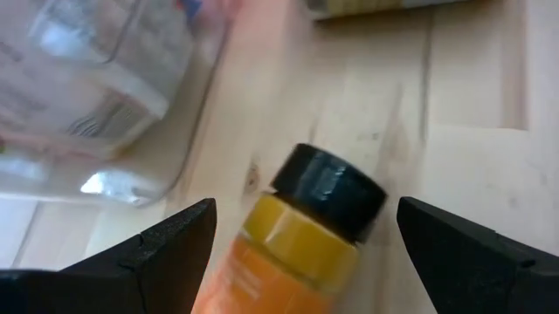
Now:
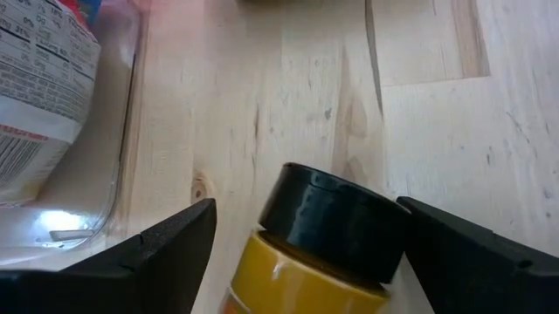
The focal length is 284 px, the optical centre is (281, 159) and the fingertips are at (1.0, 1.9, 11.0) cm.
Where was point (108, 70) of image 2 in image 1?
[194, 64]
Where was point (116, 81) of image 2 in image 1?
[198, 75]
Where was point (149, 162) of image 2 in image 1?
[214, 148]
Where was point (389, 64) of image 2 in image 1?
[438, 106]
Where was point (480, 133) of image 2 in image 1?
[509, 177]
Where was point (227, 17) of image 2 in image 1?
[301, 37]
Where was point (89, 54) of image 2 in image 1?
[187, 50]
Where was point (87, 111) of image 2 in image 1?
[177, 95]
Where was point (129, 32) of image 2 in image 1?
[215, 35]
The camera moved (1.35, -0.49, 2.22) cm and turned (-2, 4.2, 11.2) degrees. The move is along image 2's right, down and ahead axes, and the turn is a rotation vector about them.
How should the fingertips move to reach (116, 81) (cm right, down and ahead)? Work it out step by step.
Match in image 1: (198, 75)
Lens distortion: small
Corrected for the turn = (198, 75) rotated by (2, -4.2, -11.2) degrees = (158, 82)
Shift in x = 158 − 116 = 42 px
Pixels from centre = 158 − 281 = -123 px
Depth = (focal length × move right − pixels from centre × move ahead) / shift = (284 × 1.35 − (-123) × 2.22) / 42 = (383.4 − (-273.06)) / 42 = 656.46 / 42 = 15.6 cm
Right of the camera ≈ -9.2 cm
Down from the camera ≈ -4.4 cm
From the fingertips = (right, down, depth) − fingertips = (-9.2, -4.4, 15.6) − (1.0, 1.9, 11.0) = (-10.2, -6.3, 4.6) cm
Would the fingertips close on that exact spot? no
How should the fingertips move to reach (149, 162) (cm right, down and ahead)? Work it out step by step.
Match in image 1: (214, 148)
Lens distortion: small
Corrected for the turn = (214, 148) rotated by (2, -4.2, -11.2) degrees = (190, 153)
Shift in x = 190 − 149 = 41 px
Pixels from centre = 190 − 281 = -91 px
Depth = (focal length × move right − pixels from centre × move ahead) / shift = (284 × 1.35 − (-91) × 2.22) / 41 = (383.4 − (-202.02)) / 41 = 585.42 / 41 = 14.3 cm
Right of the camera = (x − centre x) × depth / focal length = (149 − 281) × 14.3 / 284 = -6.6 cm
Down from the camera = (y − centre y) × depth / focal length = (162 − 159) × 14.3 / 284 = 0.2 cm
From the fingertips = (right, down, depth) − fingertips = (-6.6, 0.2, 14.3) − (1.0, 1.9, 11.0) = (-7.6, -1.7, 3.3) cm
Would the fingertips close on that exact spot? no
